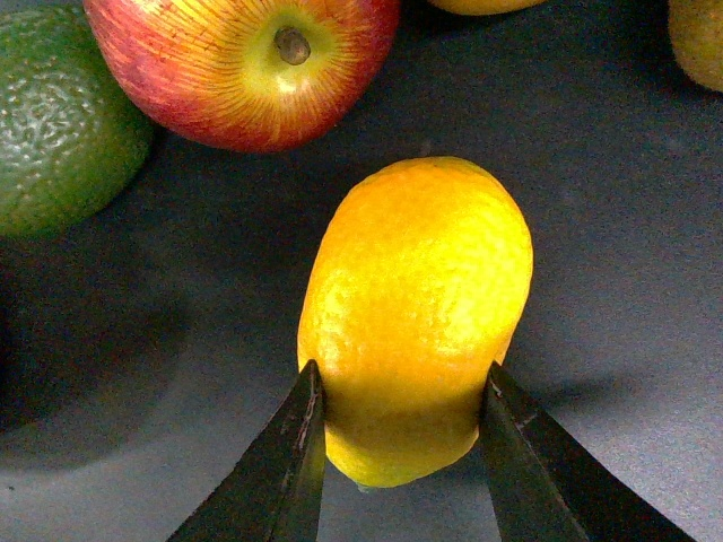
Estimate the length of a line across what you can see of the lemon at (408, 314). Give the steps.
Real size ≈ 7.5 cm
Endpoints: (350, 478), (463, 160)
Apparent size = sqrt((463 - 350)^2 + (478 - 160)^2) = 337 px
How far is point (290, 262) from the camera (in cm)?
15.2
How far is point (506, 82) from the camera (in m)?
0.137
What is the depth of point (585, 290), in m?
0.130
